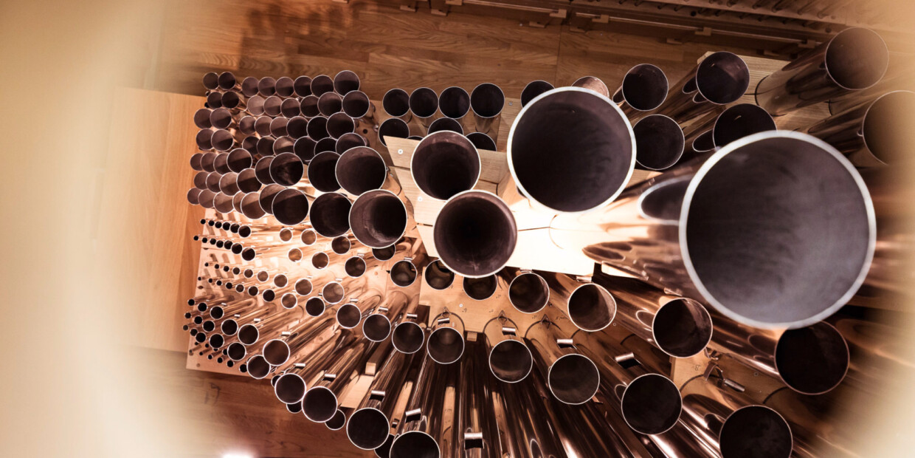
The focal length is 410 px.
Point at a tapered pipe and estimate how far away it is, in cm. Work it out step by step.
Position in the image: (742, 230)
Edge pixels: (553, 233), (874, 230)
Apparent span = √((874 - 553)² + (233 - 230)²) = 321 px
Physical span ≈ 25.0 cm
Depth = focal length · physical span / apparent span = 410 · 25.0 / 321 = 31.9 cm
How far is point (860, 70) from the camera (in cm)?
48.1
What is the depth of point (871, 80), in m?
0.483
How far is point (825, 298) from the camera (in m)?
0.306
